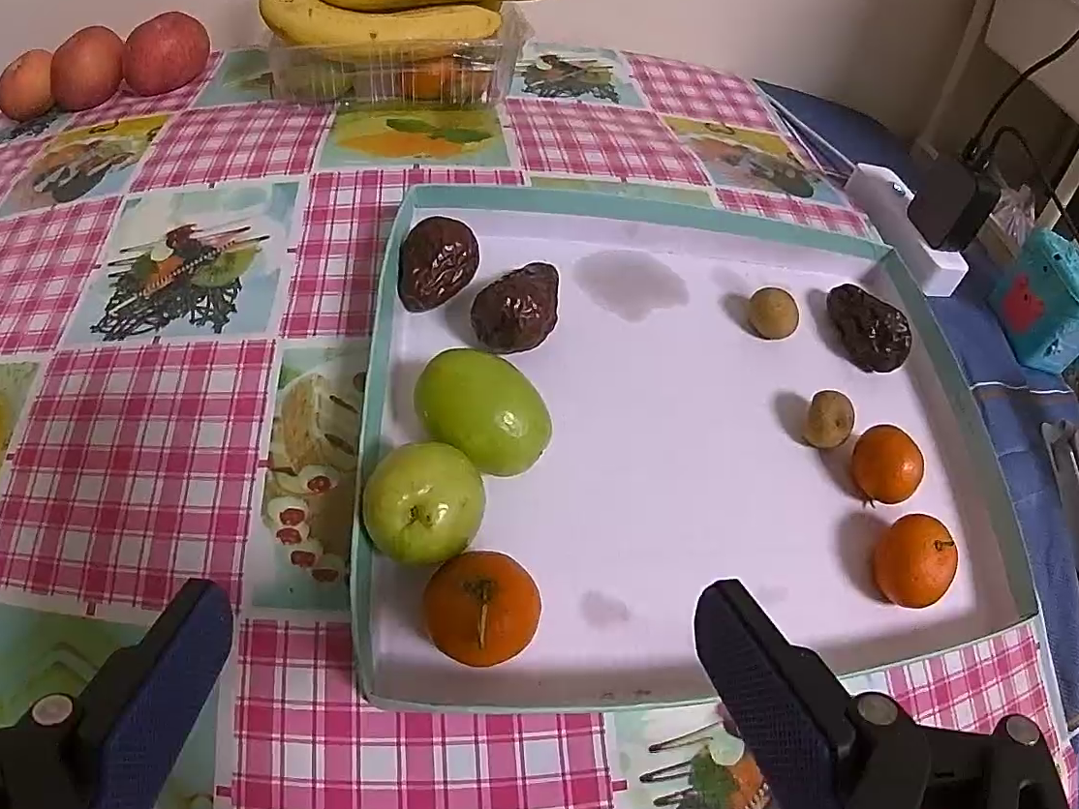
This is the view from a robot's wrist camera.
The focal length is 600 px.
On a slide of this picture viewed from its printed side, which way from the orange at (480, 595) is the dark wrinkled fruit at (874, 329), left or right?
Right

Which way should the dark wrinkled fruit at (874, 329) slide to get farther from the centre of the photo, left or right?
Right

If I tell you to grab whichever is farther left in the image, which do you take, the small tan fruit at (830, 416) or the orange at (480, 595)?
The orange

